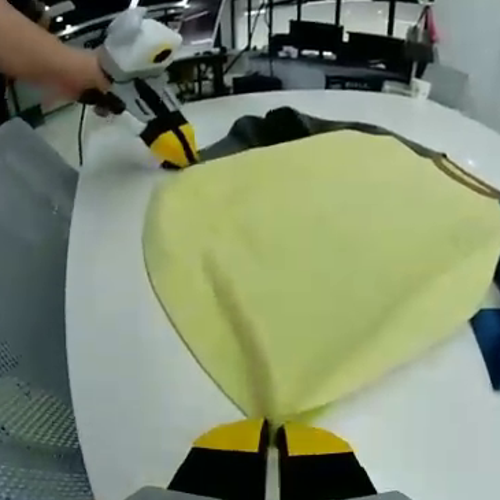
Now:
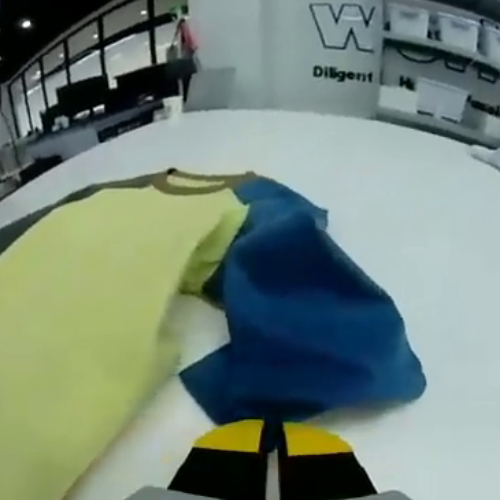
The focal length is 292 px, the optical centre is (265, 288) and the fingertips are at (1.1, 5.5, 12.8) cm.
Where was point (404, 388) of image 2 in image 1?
out of view
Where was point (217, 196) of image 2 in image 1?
[489, 200]
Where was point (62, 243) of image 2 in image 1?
[342, 166]
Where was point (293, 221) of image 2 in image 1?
out of view
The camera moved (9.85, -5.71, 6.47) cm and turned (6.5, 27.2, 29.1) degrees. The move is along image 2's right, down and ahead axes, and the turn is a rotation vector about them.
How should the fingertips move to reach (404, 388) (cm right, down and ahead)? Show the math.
Same point in image 1: out of view, so can't triangulate
Depth by eye ≈ 13.3 cm
Right of the camera ≈ 7.2 cm
Down from the camera ≈ 5.2 cm
Offset = (right, down, depth) − fingertips = (7.2, 5.2, 13.3) − (1.1, 5.5, 12.8) = (6.1, -0.3, 0.5) cm
Would closing now pinch that exact spot? no
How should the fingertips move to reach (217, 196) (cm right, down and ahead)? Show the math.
Same point in image 1: (489, 200)
Lens distortion: too large to triangulate
Depth by eye ≈ 30.4 cm
Right of the camera ≈ -5.3 cm
Down from the camera ≈ -10.0 cm
Offset = (right, down, depth) − fingertips = (-5.3, -10.0, 30.4) − (1.1, 5.5, 12.8) = (-6.4, -15.5, 17.6) cm
Would closing now pinch that exact spot? no
